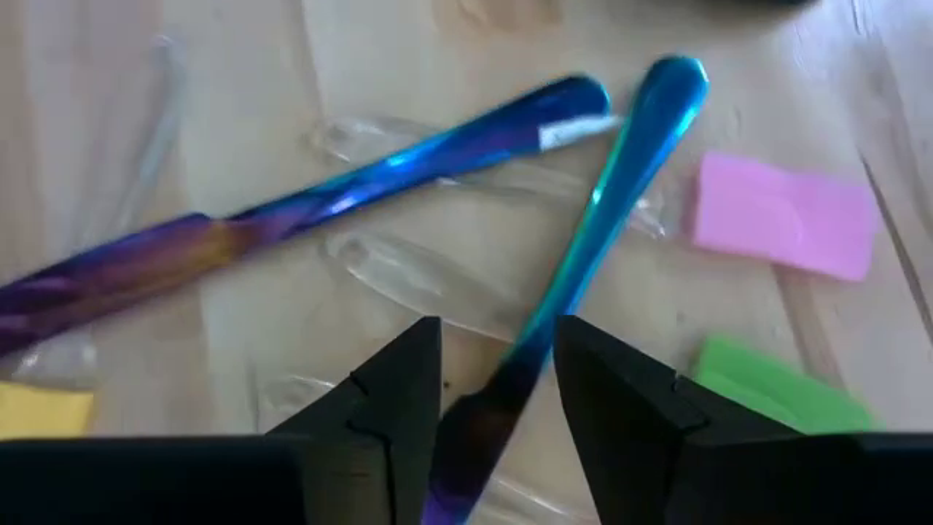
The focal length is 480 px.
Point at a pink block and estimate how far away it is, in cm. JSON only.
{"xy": [787, 218], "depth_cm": 15.0}
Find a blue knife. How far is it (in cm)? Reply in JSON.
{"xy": [583, 248], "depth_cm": 14.6}
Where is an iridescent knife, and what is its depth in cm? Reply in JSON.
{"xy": [308, 197], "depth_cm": 14.4}
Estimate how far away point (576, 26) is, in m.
0.16
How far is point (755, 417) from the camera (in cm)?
6.3
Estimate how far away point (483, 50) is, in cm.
15.9
